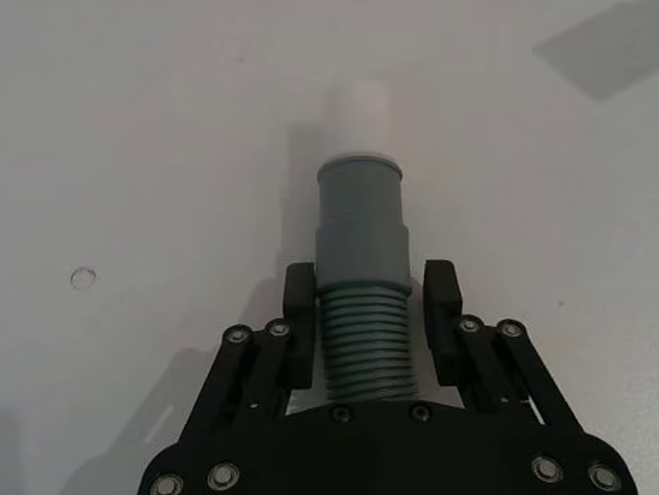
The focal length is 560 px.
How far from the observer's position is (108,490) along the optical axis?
0.17m

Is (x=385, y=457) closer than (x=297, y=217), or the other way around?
(x=385, y=457)

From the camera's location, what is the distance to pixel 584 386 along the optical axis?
0.546 feet

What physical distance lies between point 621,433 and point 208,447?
0.399ft

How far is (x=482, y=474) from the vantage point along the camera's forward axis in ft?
0.34

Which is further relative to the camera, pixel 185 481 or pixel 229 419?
pixel 229 419

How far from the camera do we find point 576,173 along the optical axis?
188 mm

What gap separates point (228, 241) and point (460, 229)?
0.08m

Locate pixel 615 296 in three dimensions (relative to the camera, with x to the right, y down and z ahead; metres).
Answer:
(0.091, 0.015, 0.173)

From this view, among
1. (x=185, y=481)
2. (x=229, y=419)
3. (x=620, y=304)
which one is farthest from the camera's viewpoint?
(x=620, y=304)

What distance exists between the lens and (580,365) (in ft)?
0.55

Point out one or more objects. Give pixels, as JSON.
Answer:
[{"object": "counter", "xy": [70, 94]}]

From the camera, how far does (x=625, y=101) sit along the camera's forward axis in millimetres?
199

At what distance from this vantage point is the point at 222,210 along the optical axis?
193 mm

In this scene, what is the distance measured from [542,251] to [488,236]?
18 millimetres

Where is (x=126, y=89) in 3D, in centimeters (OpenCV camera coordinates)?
(-7.6, -5.9, 20.7)

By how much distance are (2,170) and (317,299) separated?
124 mm

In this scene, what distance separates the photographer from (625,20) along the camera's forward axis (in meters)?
0.21
